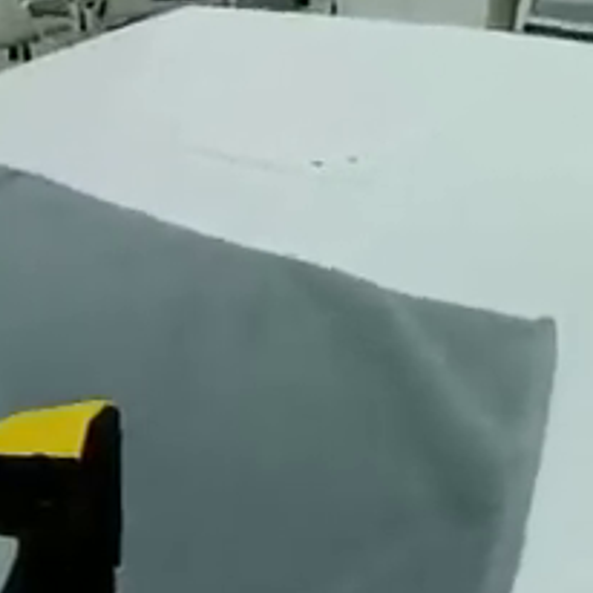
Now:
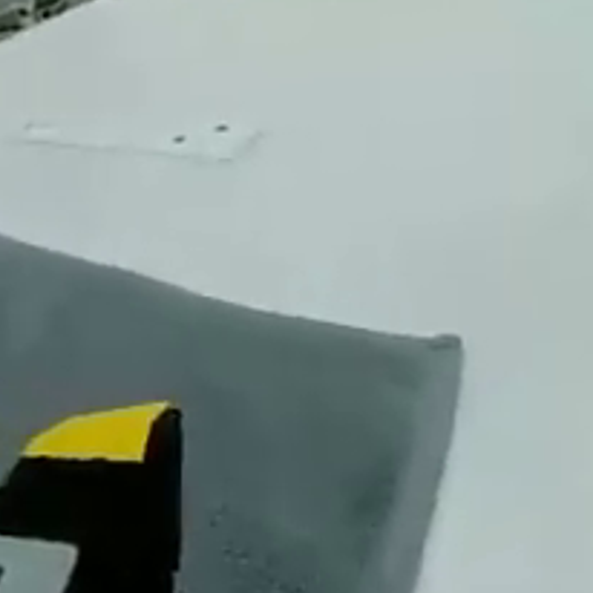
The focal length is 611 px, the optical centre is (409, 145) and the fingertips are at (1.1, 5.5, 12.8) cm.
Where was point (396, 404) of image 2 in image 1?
[514, 362]
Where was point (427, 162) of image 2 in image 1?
[515, 204]
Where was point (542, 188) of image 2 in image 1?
out of view
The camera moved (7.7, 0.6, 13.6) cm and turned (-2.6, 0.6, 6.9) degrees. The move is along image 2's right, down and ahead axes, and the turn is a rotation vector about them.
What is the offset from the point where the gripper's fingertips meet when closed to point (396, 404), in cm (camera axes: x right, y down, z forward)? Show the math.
Same point in image 1: (514, 362)
Lens distortion: too large to triangulate
Depth ~ 21.3 cm
Right of the camera ~ -0.5 cm
Down from the camera ~ 9.7 cm
Offset = (right, down, depth) - fingertips = (-0.5, 9.7, 21.3) - (1.1, 5.5, 12.8) = (-1.6, 4.2, 8.5) cm
Would the fingertips close on that exact spot? no
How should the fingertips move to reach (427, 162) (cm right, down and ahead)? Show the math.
Same point in image 1: (515, 204)
Lens distortion: small
With the camera's turn undone = (515, 204) rotated by (2.6, -0.6, -6.9) degrees = (513, 163)
Shift in x = 513 - 427 = 86 px
Pixels from centre = 513 - 409 = 104 px
Depth = (focal length * move right - pixels from centre * move ahead) / shift = (611 * 7.7 - 104 * 13.6) / 86 = (4704.7 - 1414.4) / 86 = 3290.3 / 86 = 38.3 cm
Right of the camera = (x - centre x) * depth / focal length = (427 - 409) * 38.3 / 611 = 1.1 cm
Down from the camera = (y - centre y) * depth / focal length = (162 - 145) * 38.3 / 611 = 1.1 cm
Offset = (right, down, depth) - fingertips = (1.1, 1.1, 38.3) - (1.1, 5.5, 12.8) = (0.0, -4.4, 25.5) cm
Would the fingertips close on that exact spot? no
